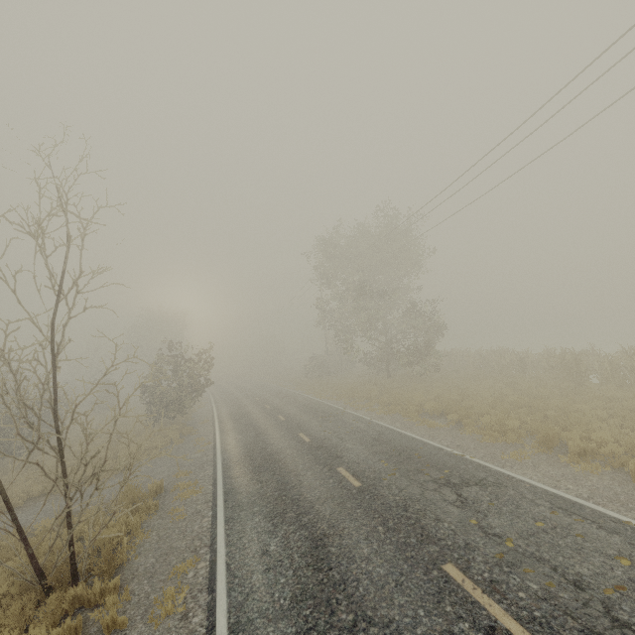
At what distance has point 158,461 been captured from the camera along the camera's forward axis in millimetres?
14820

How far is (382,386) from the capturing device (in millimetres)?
25500

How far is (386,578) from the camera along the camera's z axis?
17.1 ft

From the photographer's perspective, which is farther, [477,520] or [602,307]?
[602,307]

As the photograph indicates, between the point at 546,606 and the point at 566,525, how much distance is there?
2225mm

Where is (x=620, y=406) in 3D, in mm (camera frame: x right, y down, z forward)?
(11449, 3354, 11992)

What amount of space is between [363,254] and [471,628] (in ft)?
82.2

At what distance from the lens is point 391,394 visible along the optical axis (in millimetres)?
19812

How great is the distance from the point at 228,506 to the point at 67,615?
3672 mm

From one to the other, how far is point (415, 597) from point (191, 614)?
12.4 ft

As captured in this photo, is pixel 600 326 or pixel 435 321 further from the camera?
pixel 600 326

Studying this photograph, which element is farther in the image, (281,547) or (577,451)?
(577,451)

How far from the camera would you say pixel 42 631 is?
16.6 ft

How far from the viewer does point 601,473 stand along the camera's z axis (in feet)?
25.9

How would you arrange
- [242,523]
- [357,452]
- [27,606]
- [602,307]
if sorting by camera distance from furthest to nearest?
[602,307], [357,452], [242,523], [27,606]

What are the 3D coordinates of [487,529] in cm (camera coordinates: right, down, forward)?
(325, 404, 606)

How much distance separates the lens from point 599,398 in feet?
41.9

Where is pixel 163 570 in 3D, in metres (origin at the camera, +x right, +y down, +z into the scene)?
(-3.31, 5.42, 6.81)

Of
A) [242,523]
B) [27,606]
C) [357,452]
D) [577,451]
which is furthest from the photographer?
[357,452]

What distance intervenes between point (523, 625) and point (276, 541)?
4546mm

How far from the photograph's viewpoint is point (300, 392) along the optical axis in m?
29.6
